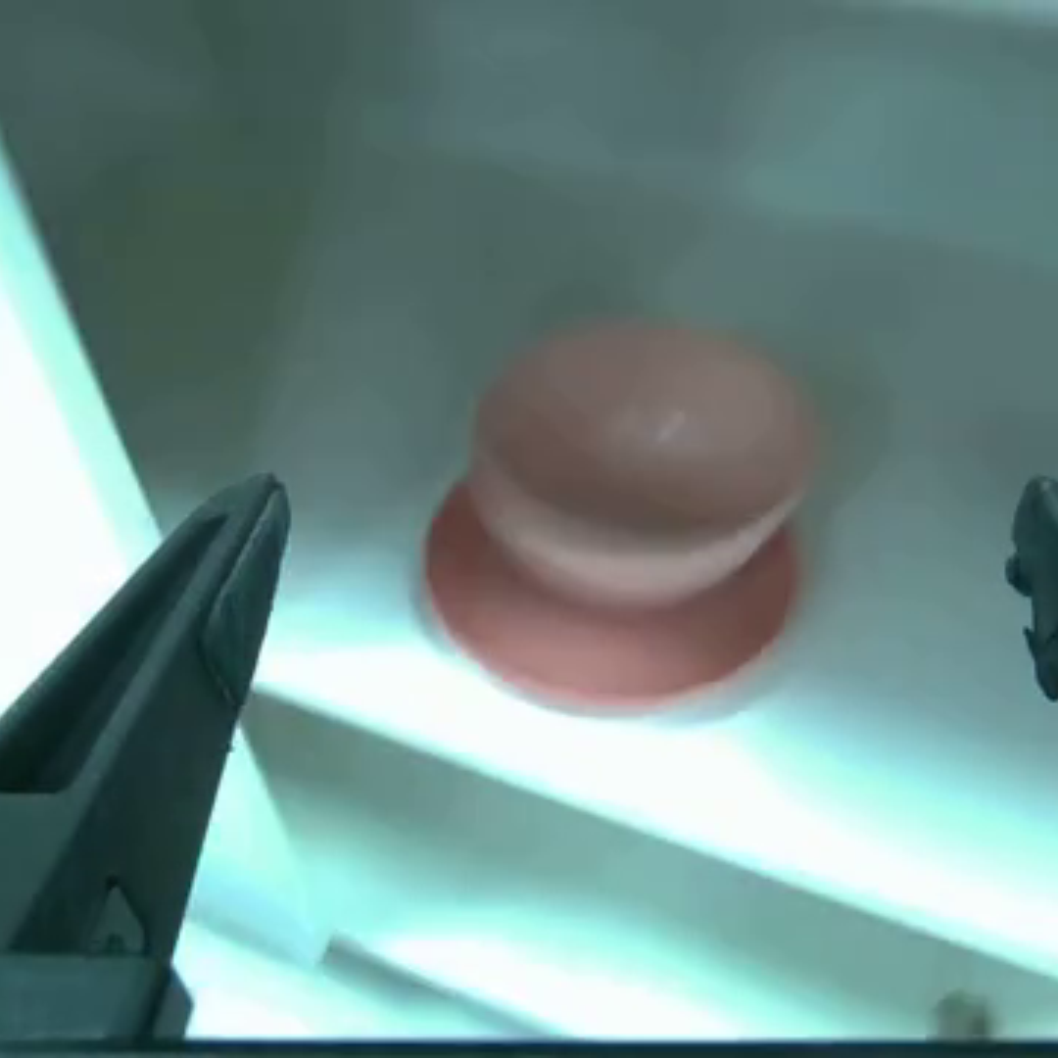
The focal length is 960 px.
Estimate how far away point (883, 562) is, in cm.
43.3
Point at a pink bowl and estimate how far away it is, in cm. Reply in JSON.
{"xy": [639, 474], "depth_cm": 44.7}
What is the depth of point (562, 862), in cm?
62.5
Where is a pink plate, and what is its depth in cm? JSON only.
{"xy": [606, 659], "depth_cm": 38.2}
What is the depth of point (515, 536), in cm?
38.2
